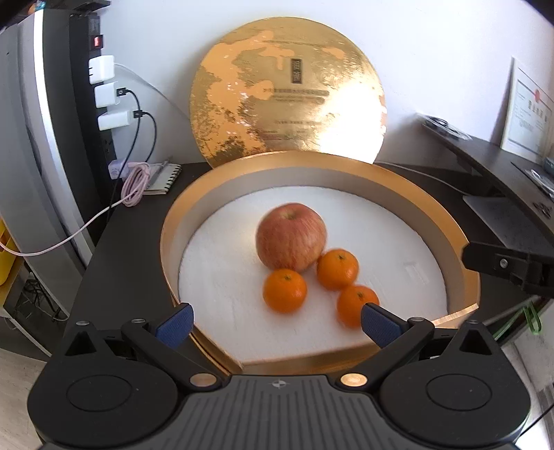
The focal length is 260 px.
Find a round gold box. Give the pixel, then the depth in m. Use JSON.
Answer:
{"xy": [194, 194], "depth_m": 0.323}

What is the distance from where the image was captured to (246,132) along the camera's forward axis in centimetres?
40.5

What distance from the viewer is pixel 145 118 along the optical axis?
452 millimetres

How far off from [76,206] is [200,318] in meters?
0.33

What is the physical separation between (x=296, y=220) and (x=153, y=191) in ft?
1.03

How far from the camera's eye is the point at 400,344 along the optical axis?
76 millimetres

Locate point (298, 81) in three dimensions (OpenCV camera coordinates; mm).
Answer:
(33, -281, 384)

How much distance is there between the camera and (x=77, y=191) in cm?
35.1

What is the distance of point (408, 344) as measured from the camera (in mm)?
75

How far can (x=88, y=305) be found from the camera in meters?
0.26

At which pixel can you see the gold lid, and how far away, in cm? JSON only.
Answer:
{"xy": [287, 90], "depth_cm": 38.7}

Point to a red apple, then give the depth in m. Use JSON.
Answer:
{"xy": [291, 236], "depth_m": 0.270}

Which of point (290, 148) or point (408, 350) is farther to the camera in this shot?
point (290, 148)

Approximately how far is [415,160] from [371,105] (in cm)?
29.2

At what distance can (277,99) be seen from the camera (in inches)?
15.40

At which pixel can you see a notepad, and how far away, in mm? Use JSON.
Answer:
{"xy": [164, 178], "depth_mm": 466}

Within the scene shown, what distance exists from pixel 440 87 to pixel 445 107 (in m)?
0.06

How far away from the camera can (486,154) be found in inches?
17.05

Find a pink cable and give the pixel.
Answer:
(137,183)

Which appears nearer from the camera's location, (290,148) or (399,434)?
(399,434)

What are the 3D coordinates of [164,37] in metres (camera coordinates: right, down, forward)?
(-0.225, -0.400, 0.342)

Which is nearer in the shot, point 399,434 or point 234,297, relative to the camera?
point 399,434
